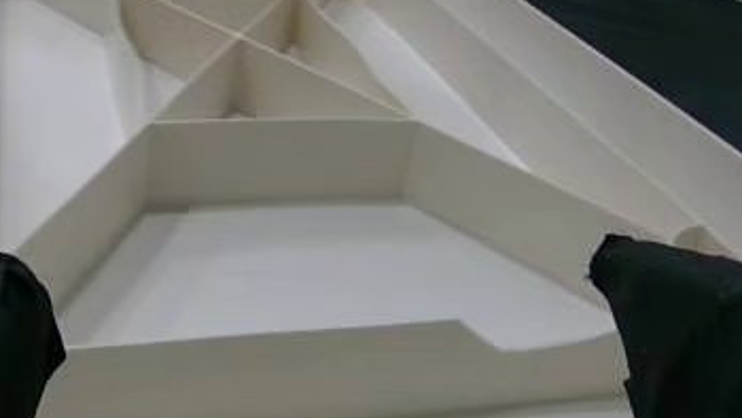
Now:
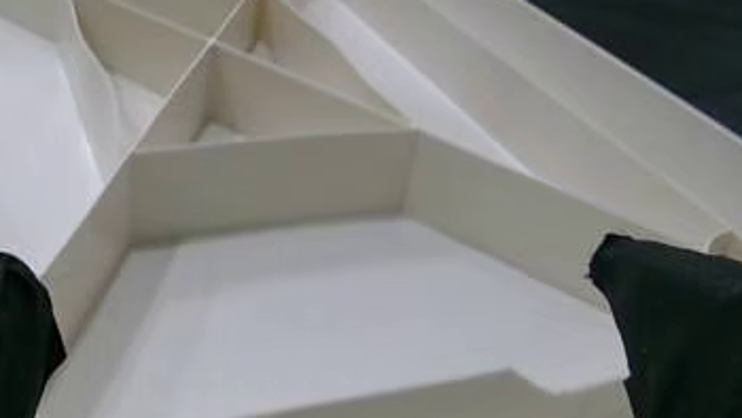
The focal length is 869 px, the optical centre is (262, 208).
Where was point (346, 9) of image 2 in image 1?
[377, 18]
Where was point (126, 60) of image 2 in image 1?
[159, 51]
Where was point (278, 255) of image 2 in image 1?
[287, 222]
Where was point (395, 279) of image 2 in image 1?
[390, 246]
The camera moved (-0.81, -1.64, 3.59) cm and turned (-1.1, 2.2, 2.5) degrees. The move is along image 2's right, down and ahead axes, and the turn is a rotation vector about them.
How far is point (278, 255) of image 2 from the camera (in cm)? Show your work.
Same point in image 1: (287, 222)
Lens distortion: small
With the camera's turn undone = (287, 222) rotated by (1.1, -2.2, -2.5) degrees = (254, 205)
Shift in y = 205 - 255 = -50 px
Pixels from centre = 205 - 208 = -3 px
Depth = (focal length * move down - pixels from centre * move ahead) / shift = (869 * (-1.64) - (-3) * 3.59) / (-50) = (-1425.16 - (-10.77)) / (-50) = -1414.39 / (-50) = 28.3 cm
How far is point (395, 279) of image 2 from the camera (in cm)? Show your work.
Same point in image 1: (390, 246)
Lens distortion: small
With the camera's turn undone = (390, 246) rotated by (1.1, -2.2, -2.5) degrees = (357, 224)
Shift in y = 224 - 279 = -55 px
Pixels from centre = 224 - 208 = 16 px
Depth = (focal length * move down - pixels from centre * move ahead) / shift = (869 * (-1.64) - 16 * 3.59) / (-55) = (-1425.16 - 57.44) / (-55) = -1482.6 / (-55) = 27.0 cm
